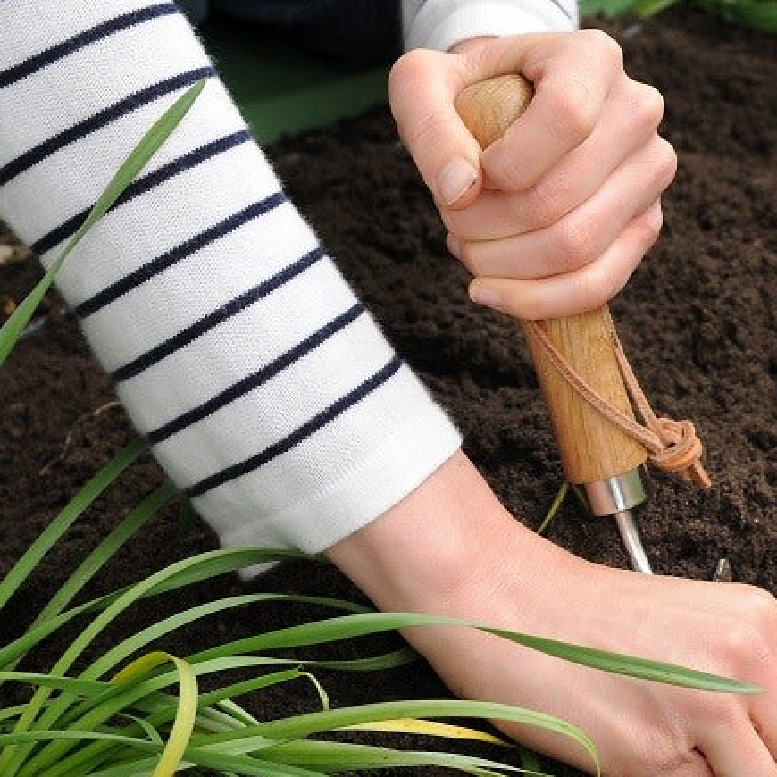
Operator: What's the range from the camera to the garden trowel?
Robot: ~951 millimeters.
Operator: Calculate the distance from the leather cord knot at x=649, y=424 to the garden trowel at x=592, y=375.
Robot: ~40 millimeters.
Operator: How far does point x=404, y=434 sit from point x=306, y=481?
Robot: ~40 millimeters.
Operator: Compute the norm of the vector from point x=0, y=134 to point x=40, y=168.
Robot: ~18 millimeters.
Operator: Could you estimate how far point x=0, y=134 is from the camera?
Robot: ~908 millimeters.
